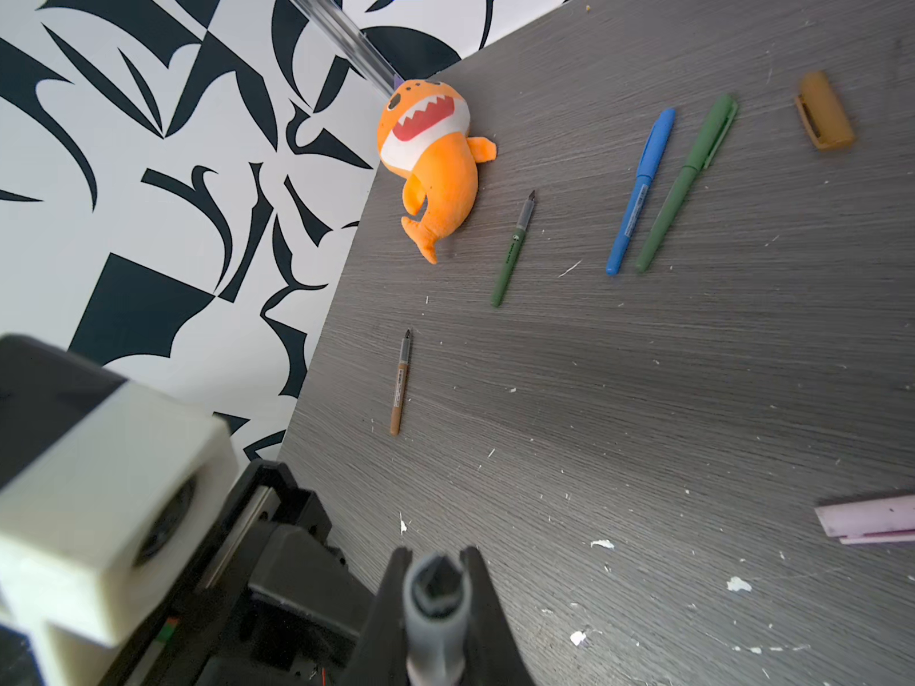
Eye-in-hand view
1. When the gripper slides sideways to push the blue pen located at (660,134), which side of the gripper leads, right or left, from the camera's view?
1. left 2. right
2. right
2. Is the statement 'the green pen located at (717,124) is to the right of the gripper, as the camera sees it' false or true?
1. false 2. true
2. true
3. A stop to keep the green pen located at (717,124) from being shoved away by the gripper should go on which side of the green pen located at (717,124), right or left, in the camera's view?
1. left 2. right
2. right
